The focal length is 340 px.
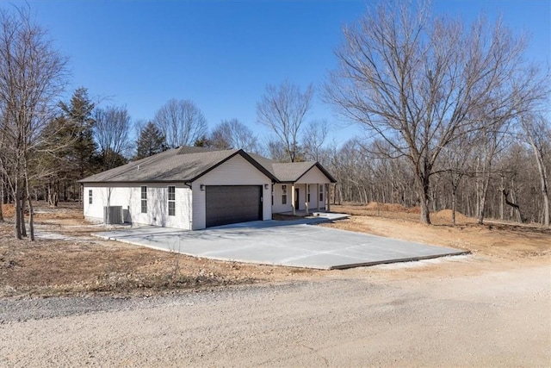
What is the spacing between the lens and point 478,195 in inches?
1182

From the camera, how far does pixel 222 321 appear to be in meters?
4.55

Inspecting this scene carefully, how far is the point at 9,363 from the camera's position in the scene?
3.28m

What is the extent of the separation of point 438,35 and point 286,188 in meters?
13.2

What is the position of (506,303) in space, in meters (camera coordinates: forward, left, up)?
(5.59, -3.77, -1.95)

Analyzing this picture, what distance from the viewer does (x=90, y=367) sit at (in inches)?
127

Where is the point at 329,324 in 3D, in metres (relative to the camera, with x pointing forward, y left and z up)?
(4.47, -0.70, -1.83)

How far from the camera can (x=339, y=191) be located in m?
44.7

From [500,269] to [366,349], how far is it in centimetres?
720

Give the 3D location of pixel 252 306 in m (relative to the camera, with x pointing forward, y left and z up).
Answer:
(5.21, 0.35, -1.86)

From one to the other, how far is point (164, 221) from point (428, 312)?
46.0 ft

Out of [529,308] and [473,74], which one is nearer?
[529,308]

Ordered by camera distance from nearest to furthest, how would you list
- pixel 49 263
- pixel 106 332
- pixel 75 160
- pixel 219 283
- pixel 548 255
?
pixel 106 332
pixel 219 283
pixel 49 263
pixel 548 255
pixel 75 160

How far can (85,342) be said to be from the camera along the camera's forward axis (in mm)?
3770

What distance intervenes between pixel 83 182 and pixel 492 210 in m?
39.5

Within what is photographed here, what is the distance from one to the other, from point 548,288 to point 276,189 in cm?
1812

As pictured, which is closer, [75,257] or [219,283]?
[219,283]

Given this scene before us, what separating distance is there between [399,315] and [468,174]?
16.2 metres

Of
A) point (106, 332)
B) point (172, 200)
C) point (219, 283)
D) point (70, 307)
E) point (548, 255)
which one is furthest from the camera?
point (172, 200)

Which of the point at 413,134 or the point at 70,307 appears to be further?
the point at 413,134

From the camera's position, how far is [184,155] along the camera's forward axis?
21.0 meters

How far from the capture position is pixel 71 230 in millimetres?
16016

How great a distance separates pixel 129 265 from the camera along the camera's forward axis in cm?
855
